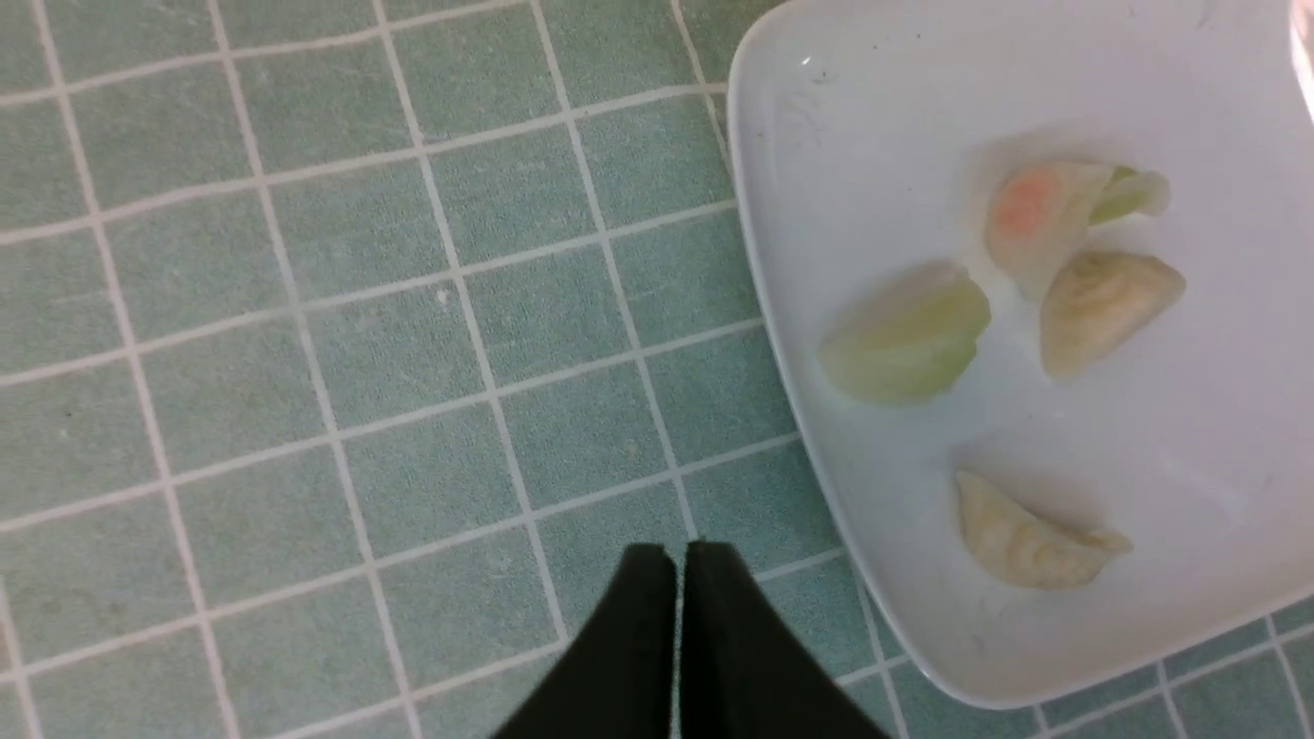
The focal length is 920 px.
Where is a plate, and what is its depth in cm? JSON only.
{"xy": [905, 95], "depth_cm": 31.4}
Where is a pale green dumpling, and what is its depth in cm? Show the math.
Pixel: (896, 355)
Edge pixels: (831, 380), (991, 316)
Size in the image = √((991 - 831)² + (380 - 316)²) = 172 px
Physical size ≈ 5.7 cm
Depth = focal length × physical size / size in the image = 920 × 5.7 / 172 = 30.5 cm
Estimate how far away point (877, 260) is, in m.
0.306
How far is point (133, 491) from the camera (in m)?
0.262
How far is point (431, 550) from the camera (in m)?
0.274
